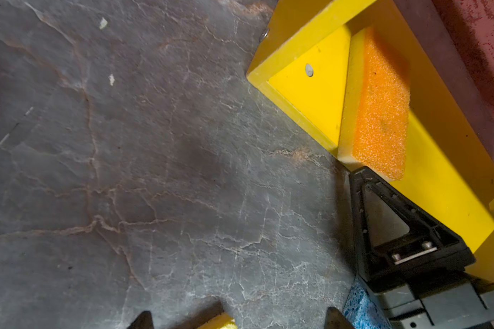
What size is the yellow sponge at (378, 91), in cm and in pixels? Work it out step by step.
Real size ≈ 11.2 cm
Endpoints: (370, 167), (384, 43)
Size in the image = √((384 - 370)² + (167 - 43)²) = 125 px
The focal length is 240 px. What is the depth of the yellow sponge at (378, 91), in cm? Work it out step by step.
Depth = focal length · real size / size in the image = 240 · 11.2 / 125 = 21.5 cm
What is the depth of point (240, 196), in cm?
17.0
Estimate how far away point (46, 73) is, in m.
0.118
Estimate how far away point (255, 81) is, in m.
0.178
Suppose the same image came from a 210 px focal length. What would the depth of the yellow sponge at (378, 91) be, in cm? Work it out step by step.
Depth = focal length · real size / size in the image = 210 · 11.2 / 125 = 18.8 cm
